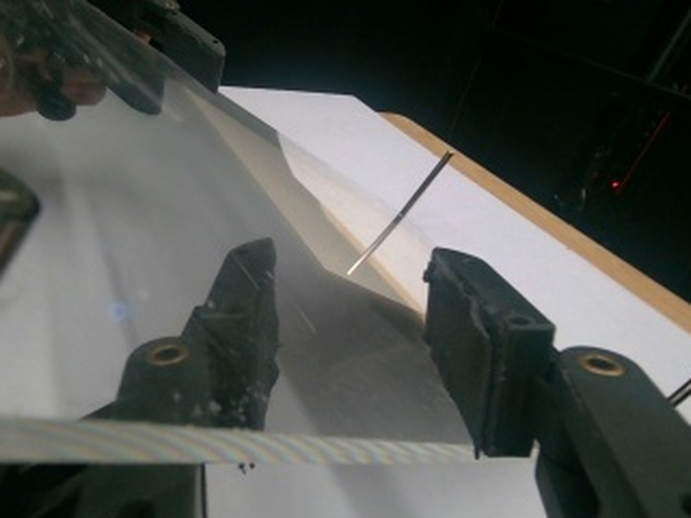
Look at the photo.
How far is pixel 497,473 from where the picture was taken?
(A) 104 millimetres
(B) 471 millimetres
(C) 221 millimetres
(C)
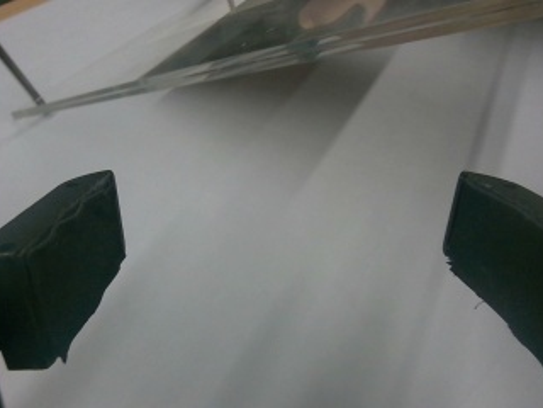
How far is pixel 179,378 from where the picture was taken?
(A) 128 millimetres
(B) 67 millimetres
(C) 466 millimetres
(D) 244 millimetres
(A)
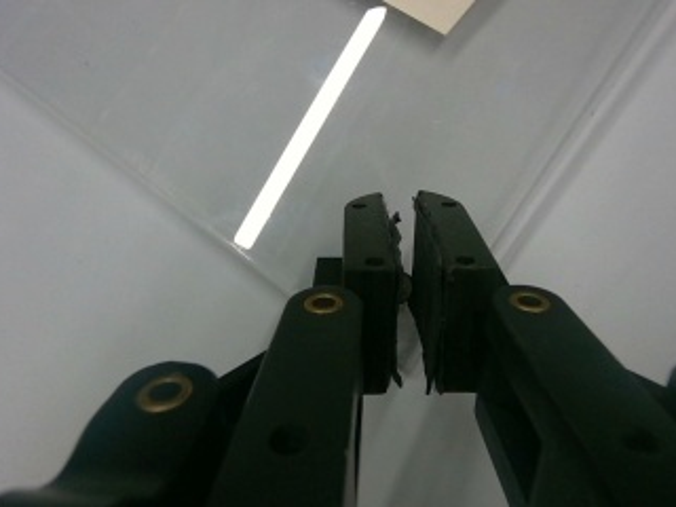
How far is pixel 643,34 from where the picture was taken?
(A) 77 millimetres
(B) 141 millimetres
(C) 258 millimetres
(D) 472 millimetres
(B)
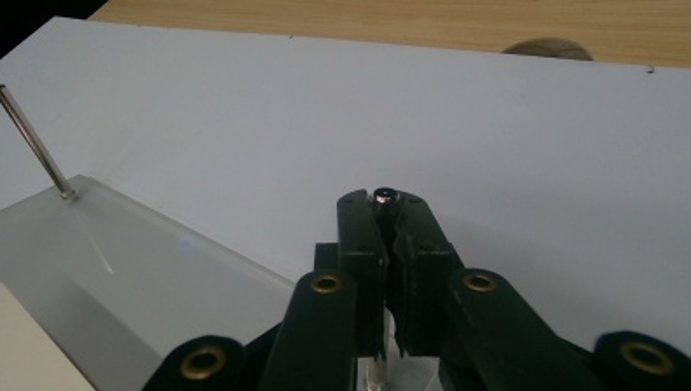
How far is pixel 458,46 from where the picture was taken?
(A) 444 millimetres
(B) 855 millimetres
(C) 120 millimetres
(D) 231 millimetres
(D)
